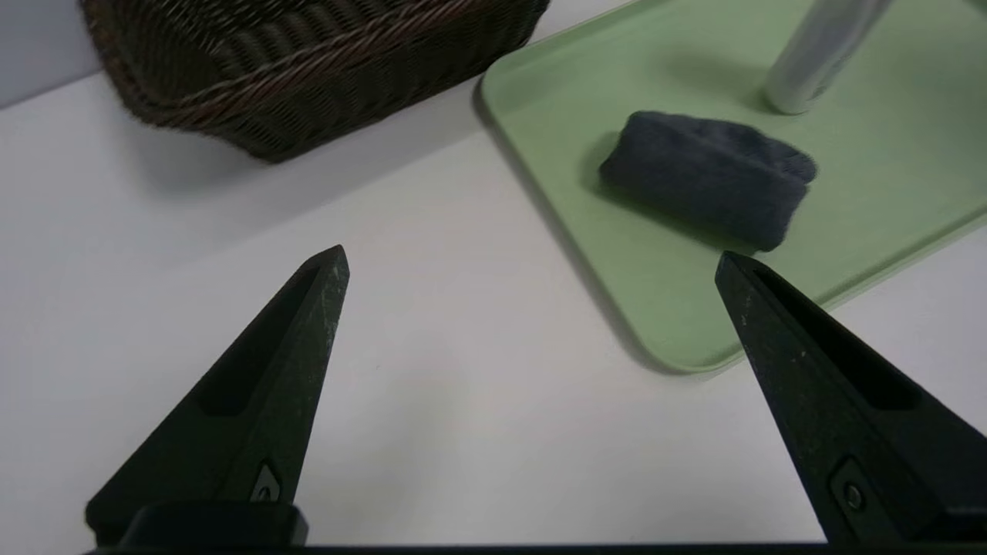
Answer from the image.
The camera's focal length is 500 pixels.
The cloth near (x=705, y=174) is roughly 6.5 cm across.
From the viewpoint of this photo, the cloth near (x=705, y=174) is 29.0 cm away.
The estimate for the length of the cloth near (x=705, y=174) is 11.0 cm.
